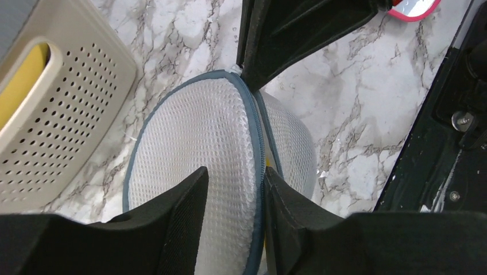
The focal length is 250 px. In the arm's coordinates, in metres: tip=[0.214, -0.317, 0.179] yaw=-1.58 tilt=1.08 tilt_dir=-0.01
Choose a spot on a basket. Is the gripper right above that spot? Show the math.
Basket: pixel (56, 127)
Spot straight below the gripper: (233, 171)
Gap right in the image ~ -0.168 m
Gap up in the image ~ 0.046 m
Image right, in the arm's axes = (cos(yaw), sin(yaw)) = (cos(-1.58), sin(-1.58)) = (-0.009, -1.000)
Image up, in the arm's axes = (-sin(yaw), cos(yaw)) = (1.000, -0.009)
Move = gap right * image right + gap up * image up = -0.168 * (-0.009, -1.000) + 0.046 * (1.000, -0.009) = (0.048, 0.168) m
Goal = tip + move = (0.214, -0.317) + (0.048, 0.168) = (0.262, -0.149) m
Length of the move = sqrt(0.048**2 + 0.168**2) = 0.175 m
Lined up (within 0.02 m)? 0.175 >= 0.02, so no
